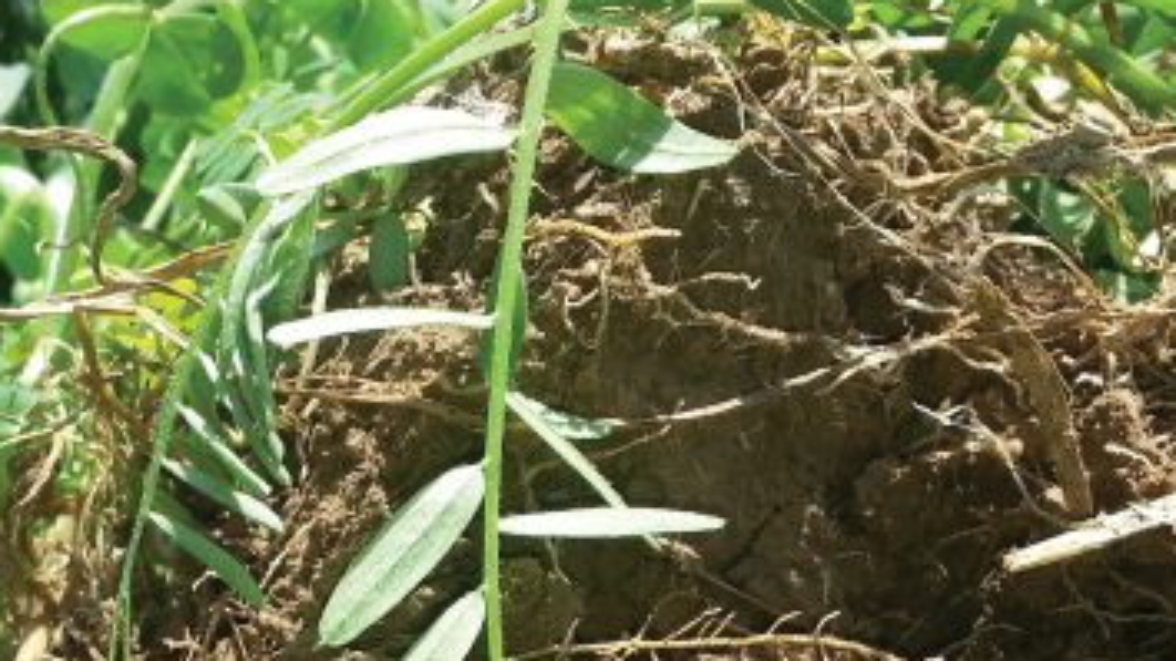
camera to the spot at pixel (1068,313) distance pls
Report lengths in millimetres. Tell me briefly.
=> 341 millimetres.
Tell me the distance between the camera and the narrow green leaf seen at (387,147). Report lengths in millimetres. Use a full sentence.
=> The camera is 327 millimetres from the narrow green leaf seen at (387,147).
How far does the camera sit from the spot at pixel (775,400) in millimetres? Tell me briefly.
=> Estimated at 338 millimetres.
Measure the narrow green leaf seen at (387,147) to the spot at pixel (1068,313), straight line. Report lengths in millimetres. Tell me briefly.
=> 65 millimetres
